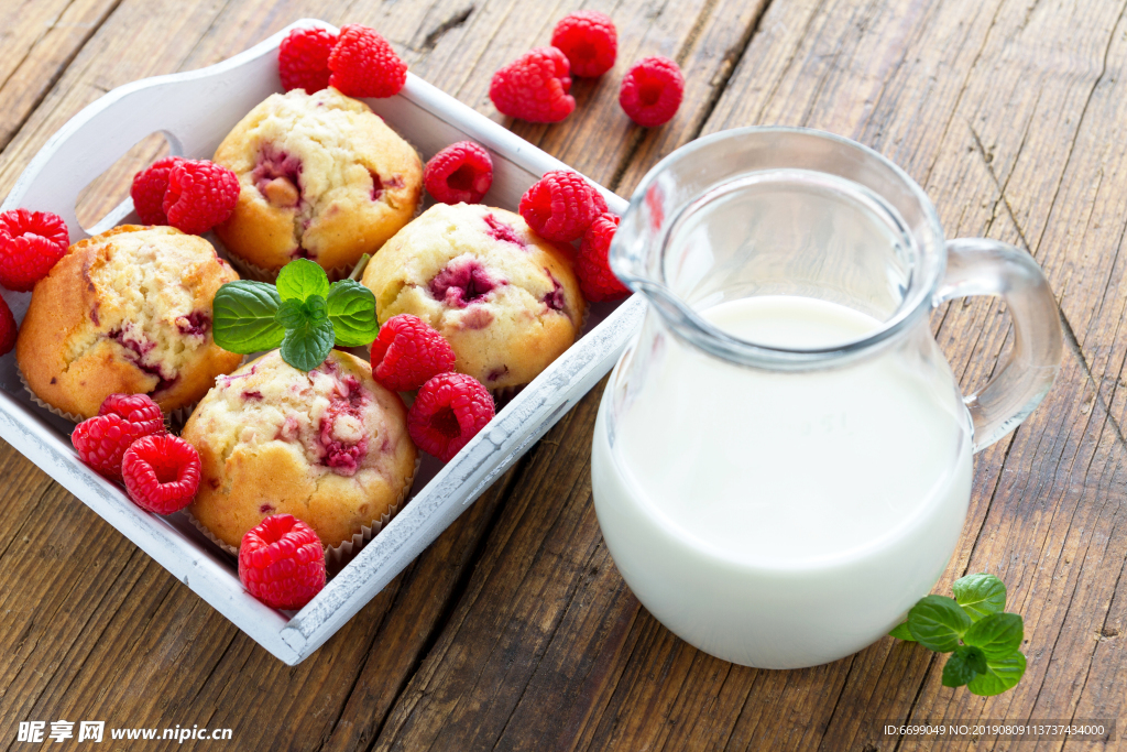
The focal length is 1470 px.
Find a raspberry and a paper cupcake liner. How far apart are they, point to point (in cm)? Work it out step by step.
Raspberry: pixel (282, 562), depth ≈ 40.1 cm
Paper cupcake liner: pixel (339, 549), depth ≈ 44.2 cm
Difference across the image ≈ 1.0 cm
Depth difference = 44.2 - 40.1 = 4.1 cm
Total distance = √(difference across the image² + depth difference²) = √(1.0² + 4.1²) = 4.2 cm
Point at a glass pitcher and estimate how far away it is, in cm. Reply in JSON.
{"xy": [799, 393], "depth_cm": 35.9}
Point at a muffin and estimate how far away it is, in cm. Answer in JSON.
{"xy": [299, 449], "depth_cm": 43.5}
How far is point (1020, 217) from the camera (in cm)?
51.7
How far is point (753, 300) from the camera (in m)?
0.41
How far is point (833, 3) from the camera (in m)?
0.57
